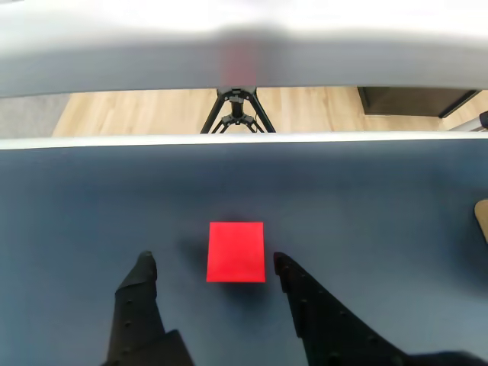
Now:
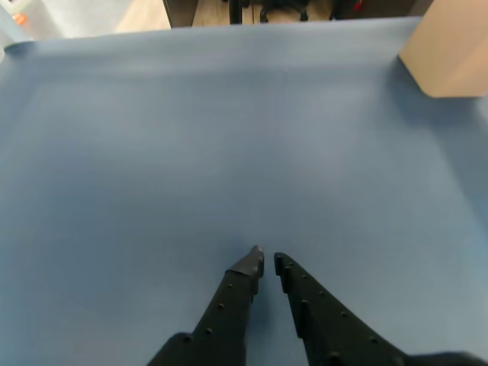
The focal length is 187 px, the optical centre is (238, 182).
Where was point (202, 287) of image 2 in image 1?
out of view
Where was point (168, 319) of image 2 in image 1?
out of view
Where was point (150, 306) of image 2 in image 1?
out of view
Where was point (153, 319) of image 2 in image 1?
out of view
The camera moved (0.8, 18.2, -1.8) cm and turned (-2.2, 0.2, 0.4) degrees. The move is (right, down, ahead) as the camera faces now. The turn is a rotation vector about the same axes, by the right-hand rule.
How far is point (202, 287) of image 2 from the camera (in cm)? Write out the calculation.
In image 1: out of view, so can't triangulate
Depth by eye ≈ 13.7 cm
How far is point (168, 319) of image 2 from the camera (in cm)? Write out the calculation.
In image 1: out of view, so can't triangulate
Depth by eye ≈ 13.1 cm
